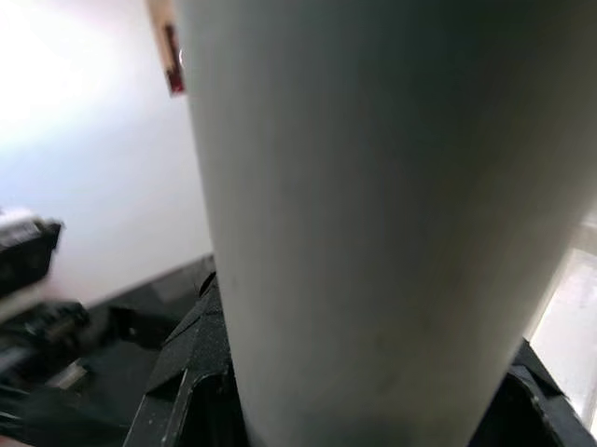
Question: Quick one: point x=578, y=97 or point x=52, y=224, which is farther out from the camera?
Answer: point x=52, y=224

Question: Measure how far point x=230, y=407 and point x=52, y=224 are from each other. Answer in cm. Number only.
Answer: 20

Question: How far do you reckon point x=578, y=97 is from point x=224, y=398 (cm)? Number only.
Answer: 6

